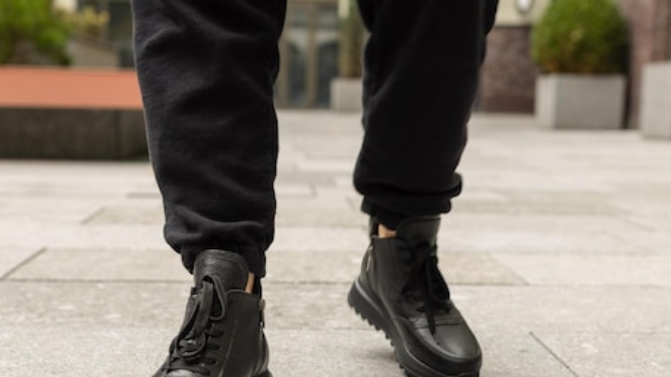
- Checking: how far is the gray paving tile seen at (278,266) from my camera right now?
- 2.72 meters
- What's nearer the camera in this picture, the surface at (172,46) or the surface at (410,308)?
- the surface at (172,46)
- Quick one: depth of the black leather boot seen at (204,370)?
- 1.61 meters
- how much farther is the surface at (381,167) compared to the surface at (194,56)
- 0.25 meters
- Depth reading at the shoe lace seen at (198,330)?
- 1.62 meters
